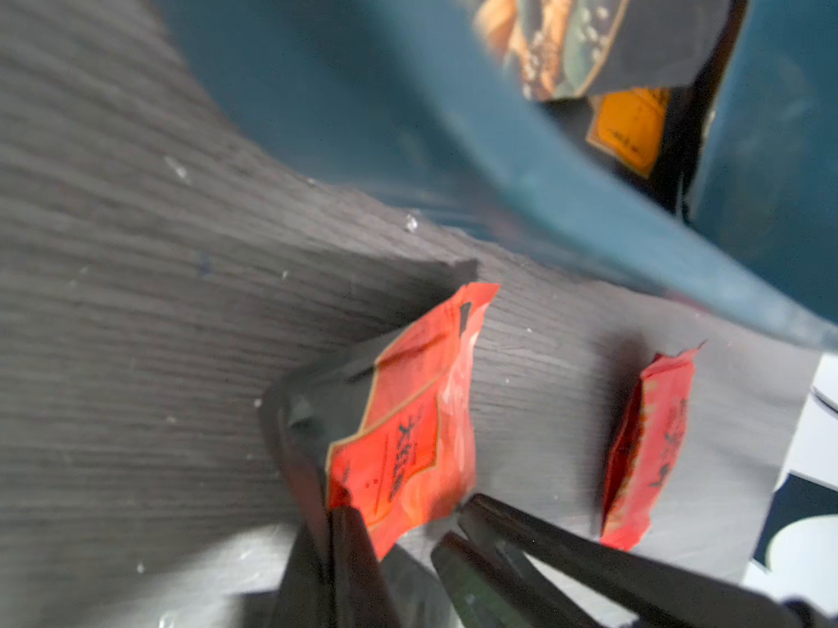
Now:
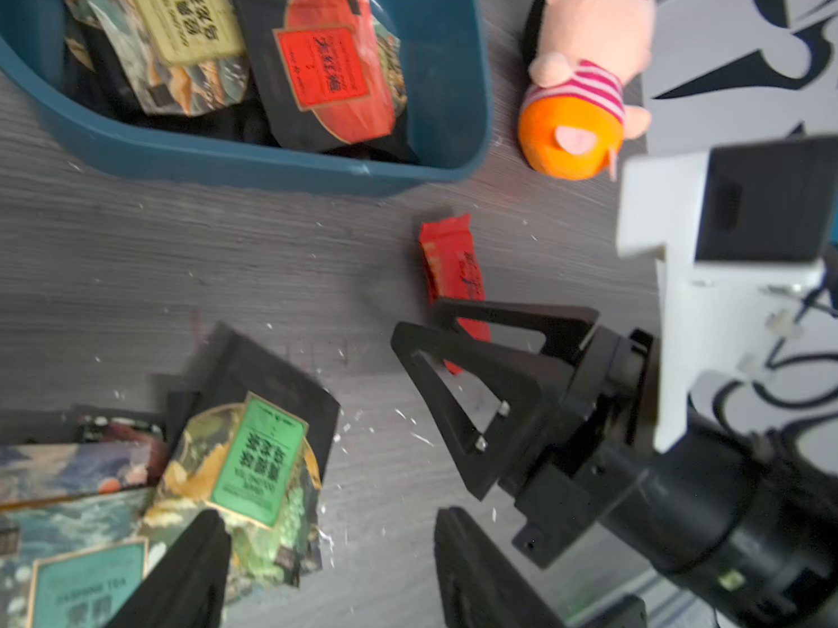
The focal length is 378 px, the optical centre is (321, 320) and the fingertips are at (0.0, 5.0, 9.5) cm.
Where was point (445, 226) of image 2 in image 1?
[675, 360]
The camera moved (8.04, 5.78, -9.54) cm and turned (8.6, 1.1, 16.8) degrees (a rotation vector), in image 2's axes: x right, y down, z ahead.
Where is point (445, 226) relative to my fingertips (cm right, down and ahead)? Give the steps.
Same point in image 1: (675, 360)
Lens distortion: small
Without the rotation = (675, 360) rotated by (-8.6, -1.1, -16.8) degrees = (669, 313)
Parallax in x = 669 - 445 = 224 px
Pixels from centre = 669 - 321 = 348 px
Depth = (focal length * move right - pixels from centre * move ahead) / parallax = (378 * 8.04 - 348 * (-9.54)) / 224 = (3039.12 - (-3319.92)) / 224 = 6359.04 / 224 = 28.4 cm
Right of the camera ~ 9.3 cm
Down from the camera ~ -6.6 cm
From the fingertips = (right, down, depth) - fingertips = (9.3, -6.6, 28.4) - (0.0, 5.0, 9.5) = (9.3, -11.6, 18.9) cm
Between the fingers? no
